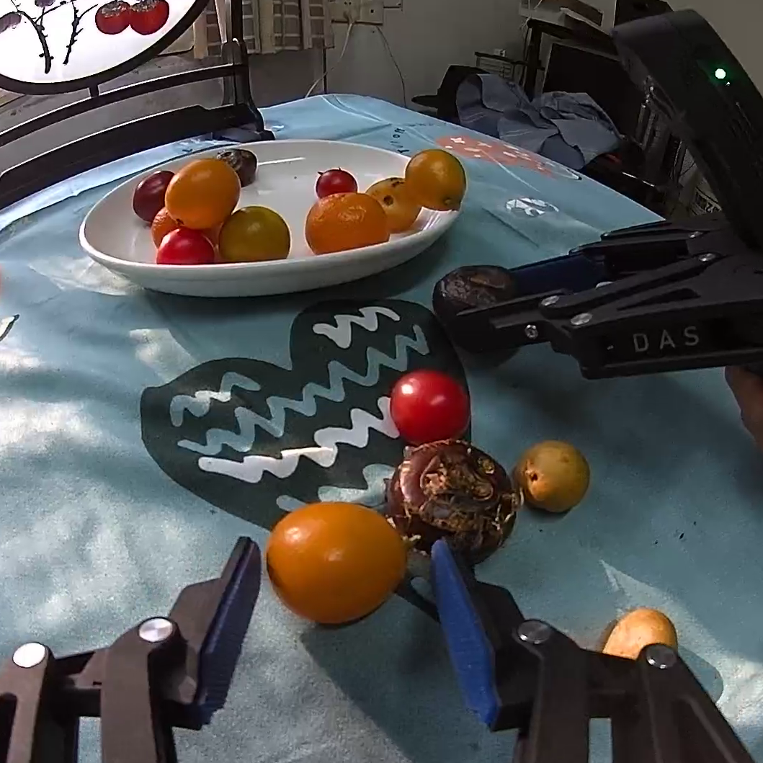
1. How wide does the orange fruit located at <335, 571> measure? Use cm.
Approx. 3.9 cm
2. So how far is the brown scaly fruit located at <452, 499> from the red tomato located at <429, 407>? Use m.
Approx. 0.038 m
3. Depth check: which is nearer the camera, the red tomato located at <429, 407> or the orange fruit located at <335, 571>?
The orange fruit
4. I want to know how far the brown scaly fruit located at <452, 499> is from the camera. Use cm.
Approx. 13.0 cm
